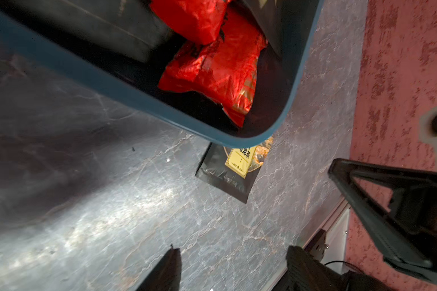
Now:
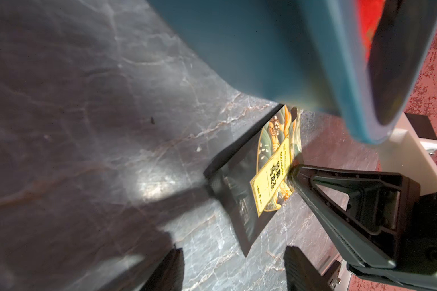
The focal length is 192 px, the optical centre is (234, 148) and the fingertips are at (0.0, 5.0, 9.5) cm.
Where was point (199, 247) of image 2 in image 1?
[181, 224]
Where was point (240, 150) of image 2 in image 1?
[209, 151]
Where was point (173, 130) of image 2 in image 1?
[148, 152]
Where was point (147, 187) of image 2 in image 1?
[137, 188]
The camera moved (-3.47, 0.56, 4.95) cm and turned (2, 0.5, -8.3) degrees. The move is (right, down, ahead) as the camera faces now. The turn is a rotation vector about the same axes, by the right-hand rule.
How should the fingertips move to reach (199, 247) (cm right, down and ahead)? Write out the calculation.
Match in image 1: (181, 224)
Lens distortion: small
Corrected for the turn = (181, 224) rotated by (-2, -0.5, 8.3) degrees = (167, 223)
Disparity in x = 167 − 199 = -32 px
Pixels from centre = 167 − 234 = -67 px
Depth = (focal length × move right − pixels from centre × move ahead) ÷ disparity = (192 × (-3.47) − (-67) × 4.95) ÷ (-32) = (-666.24 − (-331.65)) ÷ (-32) = -334.59 ÷ (-32) = 10.5 cm
Right of the camera ≈ -1.9 cm
Down from the camera ≈ 5.0 cm
Offset = (right, down, depth) − fingertips = (-1.9, 5.0, 10.5) − (0.0, 5.0, 9.5) = (-1.9, 0.0, 1.0) cm
Between the fingers? maybe
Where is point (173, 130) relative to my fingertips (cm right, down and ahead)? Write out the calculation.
Match in image 1: (148, 152)
Lens distortion: small
Corrected for the turn = (148, 152) rotated by (-2, -0.5, 8.3) degrees = (146, 146)
Disparity in x = 146 − 173 = -27 px
Pixels from centre = 146 − 234 = -88 px
Depth = (focal length × move right − pixels from centre × move ahead) ÷ disparity = (192 × (-3.47) − (-88) × 4.95) ÷ (-27) = (-666.24 − (-435.6)) ÷ (-27) = -230.64 ÷ (-27) = 8.5 cm
Right of the camera = (x − centre x) × depth ÷ focal length = (173 − 234) × 8.5 ÷ 192 = -2.7 cm
Down from the camera = (y − centre y) × depth ÷ focal length = (130 − 148) × 8.5 ÷ 192 = -0.8 cm
Offset = (right, down, depth) − fingertips = (-2.7, -0.8, 8.5) − (0.0, 5.0, 9.5) = (-2.7, -5.8, -1.0) cm
Between the fingers? no
